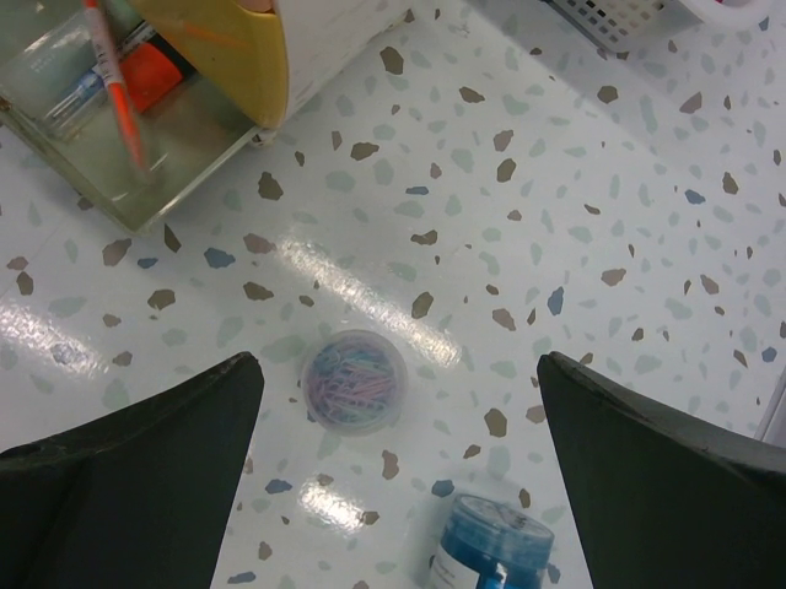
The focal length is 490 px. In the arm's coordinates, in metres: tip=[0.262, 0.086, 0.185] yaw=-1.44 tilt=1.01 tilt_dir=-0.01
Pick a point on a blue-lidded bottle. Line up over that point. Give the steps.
Blue-lidded bottle: pixel (495, 546)
Where the gripper would land: (347, 359)
Gap right in the picture ≈ 0.083 m
Gap up in the picture ≈ -0.105 m
Picture right, in the arm's axes = (cos(yaw), sin(yaw)) = (cos(-1.44), sin(-1.44)) = (0.130, -0.991)
Picture up, in the arm's axes = (-sin(yaw), cos(yaw)) = (0.991, 0.130)
Move = gap right · picture right + gap up · picture up = 0.083 · (0.130, -0.991) + (-0.105) · (0.991, 0.130) = (-0.093, -0.096) m
Target = tip + move = (0.262, 0.086) + (-0.093, -0.096) = (0.169, -0.010) m
Length of the move = √((-0.093)² + (-0.096)²) = 0.134 m
Lined up already (within 0.02 m)? 0.134 ≥ 0.02, so no
